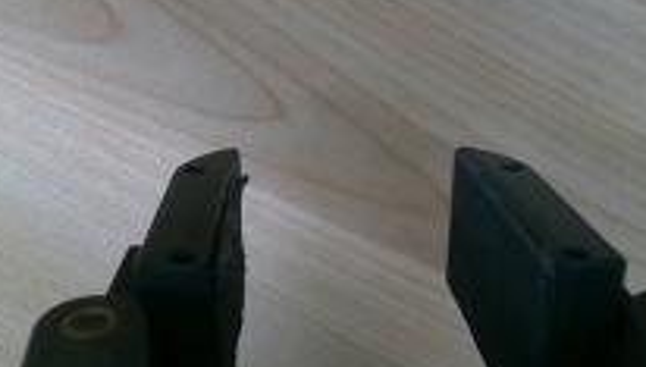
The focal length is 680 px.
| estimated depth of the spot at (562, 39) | 0.139 meters |
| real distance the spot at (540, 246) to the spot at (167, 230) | 0.042 meters |
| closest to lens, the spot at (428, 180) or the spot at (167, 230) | the spot at (167, 230) |
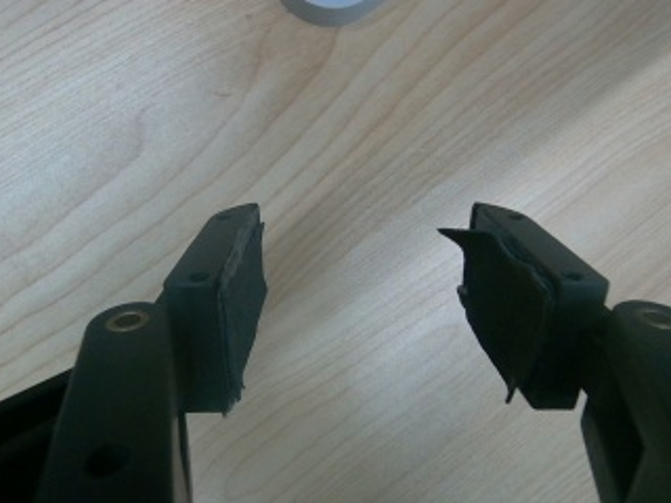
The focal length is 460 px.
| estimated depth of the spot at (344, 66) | 0.174 meters |
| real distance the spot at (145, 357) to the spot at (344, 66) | 0.141 meters |
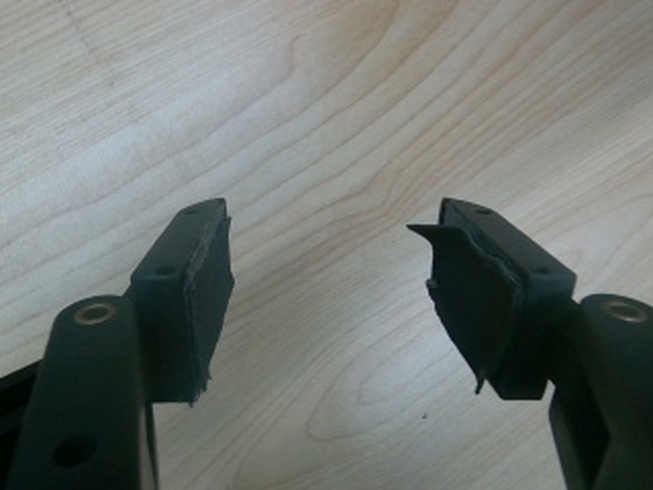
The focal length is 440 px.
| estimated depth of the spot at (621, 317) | 0.074 meters |
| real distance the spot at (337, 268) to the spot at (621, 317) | 0.102 meters |
